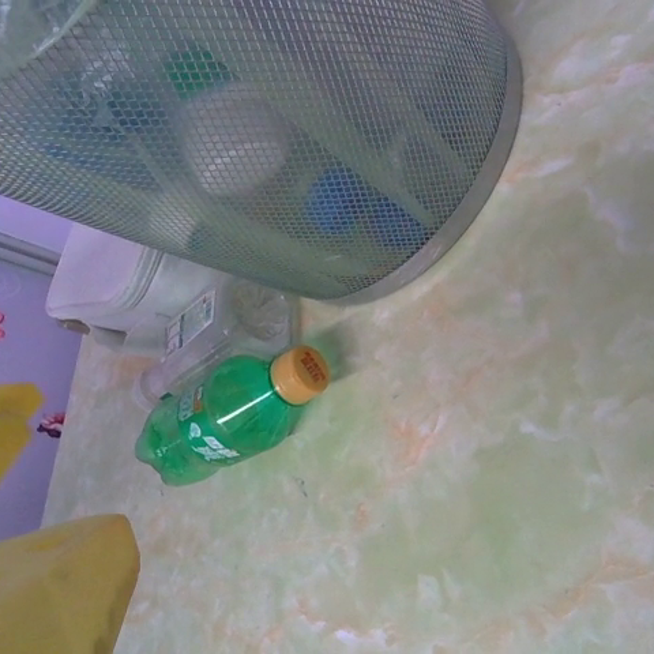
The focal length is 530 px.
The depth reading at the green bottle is thirty centimetres.
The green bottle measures six centimetres across.
